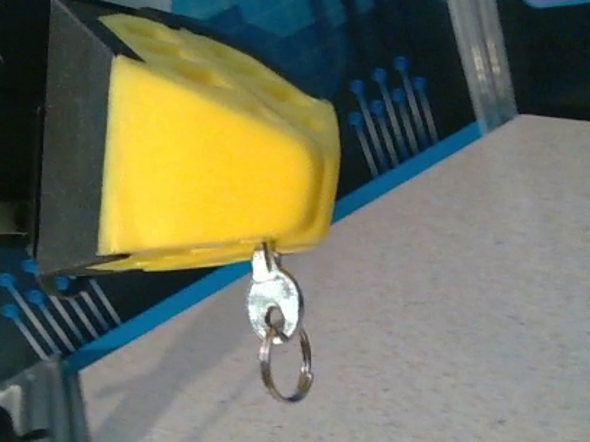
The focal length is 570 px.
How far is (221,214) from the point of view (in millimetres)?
94

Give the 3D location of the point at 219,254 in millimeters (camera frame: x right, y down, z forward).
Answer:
(-14, 6, 104)

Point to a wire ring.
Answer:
(285,360)

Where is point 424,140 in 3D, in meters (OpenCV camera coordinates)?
(0.195, -0.120, 0.899)

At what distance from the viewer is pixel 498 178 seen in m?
0.716

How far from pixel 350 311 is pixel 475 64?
48.5 centimetres

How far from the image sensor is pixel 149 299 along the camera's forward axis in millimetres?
777

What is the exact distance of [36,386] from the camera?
67.8 centimetres

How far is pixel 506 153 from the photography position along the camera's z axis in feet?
2.516

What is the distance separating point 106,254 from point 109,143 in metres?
0.020

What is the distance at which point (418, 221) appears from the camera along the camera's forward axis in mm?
696

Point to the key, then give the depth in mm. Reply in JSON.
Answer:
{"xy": [276, 302], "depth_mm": 101}

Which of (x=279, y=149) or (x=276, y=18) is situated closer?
(x=279, y=149)

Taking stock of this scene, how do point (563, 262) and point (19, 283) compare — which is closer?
point (563, 262)

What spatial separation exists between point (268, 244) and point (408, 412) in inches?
15.01

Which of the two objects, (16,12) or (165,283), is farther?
(165,283)

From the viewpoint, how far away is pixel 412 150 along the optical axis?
89.5 cm

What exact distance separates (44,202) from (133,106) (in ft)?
0.143

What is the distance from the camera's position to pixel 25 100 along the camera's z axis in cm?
13.1
